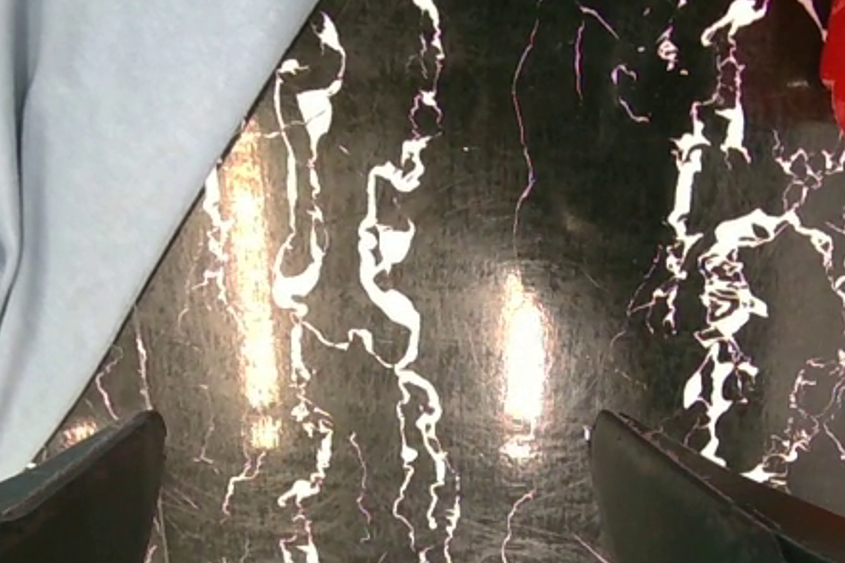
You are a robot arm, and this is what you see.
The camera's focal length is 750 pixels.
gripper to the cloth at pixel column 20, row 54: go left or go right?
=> left
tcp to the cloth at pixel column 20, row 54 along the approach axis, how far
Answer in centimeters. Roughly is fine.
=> 21 centimeters
